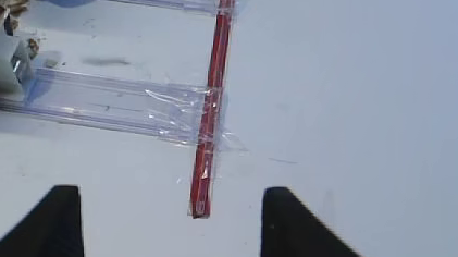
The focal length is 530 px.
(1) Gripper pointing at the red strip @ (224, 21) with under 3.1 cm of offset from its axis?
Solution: No
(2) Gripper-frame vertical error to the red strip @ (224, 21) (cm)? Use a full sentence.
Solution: The up/down offset of the red strip @ (224, 21) from the tool axis, in the gripper's frame, is 3 cm down.
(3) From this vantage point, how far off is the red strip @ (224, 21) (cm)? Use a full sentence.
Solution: From the lens, the red strip @ (224, 21) is about 38 cm away.
